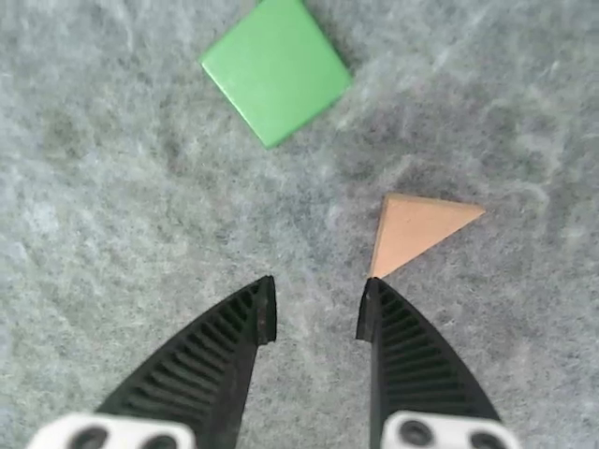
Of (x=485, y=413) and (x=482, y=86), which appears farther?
(x=482, y=86)

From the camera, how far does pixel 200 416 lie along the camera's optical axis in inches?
3.10

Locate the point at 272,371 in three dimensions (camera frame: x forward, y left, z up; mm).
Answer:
(183, 16, -64)

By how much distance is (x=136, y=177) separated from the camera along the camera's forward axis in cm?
15.1

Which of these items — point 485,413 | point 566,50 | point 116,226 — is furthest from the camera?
point 116,226

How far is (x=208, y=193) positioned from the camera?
0.154 m

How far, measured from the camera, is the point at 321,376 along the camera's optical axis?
0.184 meters

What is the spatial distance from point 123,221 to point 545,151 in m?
0.154

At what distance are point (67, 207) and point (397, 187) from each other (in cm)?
12.1

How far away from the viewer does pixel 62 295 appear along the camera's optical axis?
16.9 cm

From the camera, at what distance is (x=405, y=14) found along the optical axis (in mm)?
133

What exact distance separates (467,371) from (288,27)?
0.341 feet

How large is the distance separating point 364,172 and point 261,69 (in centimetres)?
5.0

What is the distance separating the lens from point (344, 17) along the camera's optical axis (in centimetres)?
13.3

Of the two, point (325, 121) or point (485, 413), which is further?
point (325, 121)

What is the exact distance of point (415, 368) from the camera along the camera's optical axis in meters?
0.093

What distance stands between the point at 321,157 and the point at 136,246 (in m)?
0.078

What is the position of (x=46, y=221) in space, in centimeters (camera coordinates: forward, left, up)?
(15.7, 9.7, 0.1)

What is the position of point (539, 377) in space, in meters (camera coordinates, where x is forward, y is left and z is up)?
(0.186, -0.101, -0.067)

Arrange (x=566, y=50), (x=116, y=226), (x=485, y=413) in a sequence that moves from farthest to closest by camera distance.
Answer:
(x=116, y=226)
(x=566, y=50)
(x=485, y=413)

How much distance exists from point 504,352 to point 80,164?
7.22 inches

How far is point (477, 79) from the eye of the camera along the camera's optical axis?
14.0 centimetres

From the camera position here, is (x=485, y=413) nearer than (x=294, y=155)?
Yes
